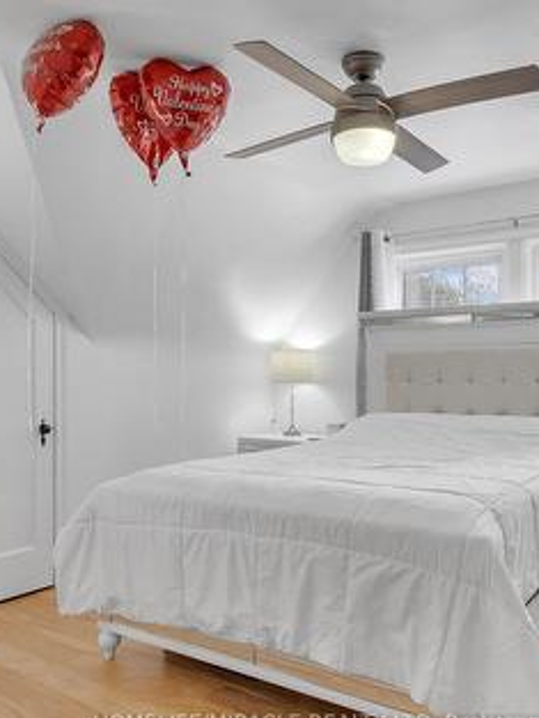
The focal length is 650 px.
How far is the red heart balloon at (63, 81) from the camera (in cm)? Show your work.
Edge pixels: (99, 27), (26, 101)
Real span ≈ 35.3 cm
Span in the image = √((99 − 26)² + (101 − 27)²) = 104 px
Distance = focal length × real span / span in the image = 650 × 35.3 / 104 = 220.6 cm
